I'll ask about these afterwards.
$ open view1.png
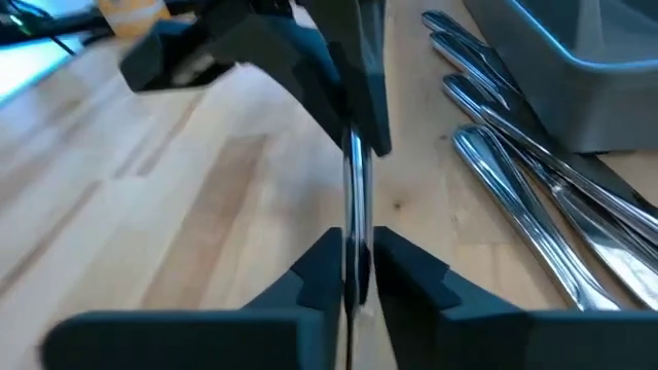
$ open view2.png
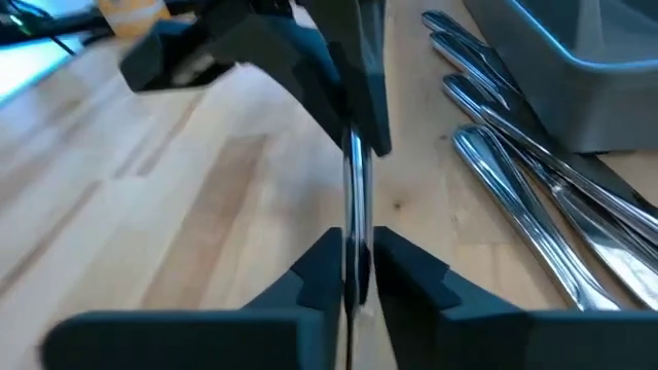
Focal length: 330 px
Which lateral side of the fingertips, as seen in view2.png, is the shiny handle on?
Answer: right
